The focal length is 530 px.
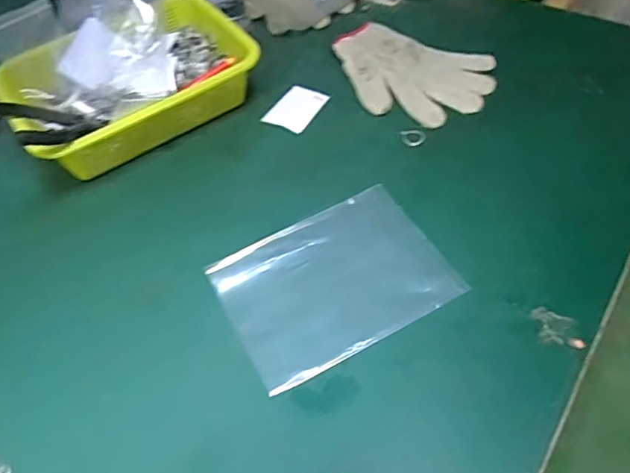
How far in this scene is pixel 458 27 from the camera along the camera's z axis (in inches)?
31.49

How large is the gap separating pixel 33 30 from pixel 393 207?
45.4cm

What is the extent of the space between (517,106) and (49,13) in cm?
55.1

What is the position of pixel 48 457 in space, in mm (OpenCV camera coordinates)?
(-212, 176, 424)

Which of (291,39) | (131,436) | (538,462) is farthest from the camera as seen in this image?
(291,39)

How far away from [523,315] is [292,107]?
0.362 metres

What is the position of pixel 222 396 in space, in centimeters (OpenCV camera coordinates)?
(-7.7, 13.4, 44.5)

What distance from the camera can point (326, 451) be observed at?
419 mm

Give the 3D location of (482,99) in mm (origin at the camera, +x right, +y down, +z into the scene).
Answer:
(199, -163, 639)

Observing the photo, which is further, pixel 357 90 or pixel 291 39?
pixel 291 39

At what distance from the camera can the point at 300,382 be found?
17.31 inches

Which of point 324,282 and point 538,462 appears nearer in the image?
point 538,462

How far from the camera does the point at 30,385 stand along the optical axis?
0.461 meters

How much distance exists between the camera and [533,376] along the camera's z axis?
0.437 metres

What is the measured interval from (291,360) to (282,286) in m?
0.075

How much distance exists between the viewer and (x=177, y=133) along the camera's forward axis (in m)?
0.618

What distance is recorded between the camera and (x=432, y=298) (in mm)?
486

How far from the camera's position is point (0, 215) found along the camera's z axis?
22.90 inches

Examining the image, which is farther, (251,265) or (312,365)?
(251,265)

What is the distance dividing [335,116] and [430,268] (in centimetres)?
24.0

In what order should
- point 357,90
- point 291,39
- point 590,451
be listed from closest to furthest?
point 357,90, point 291,39, point 590,451

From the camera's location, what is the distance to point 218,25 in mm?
661

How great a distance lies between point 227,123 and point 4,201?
26.2 cm
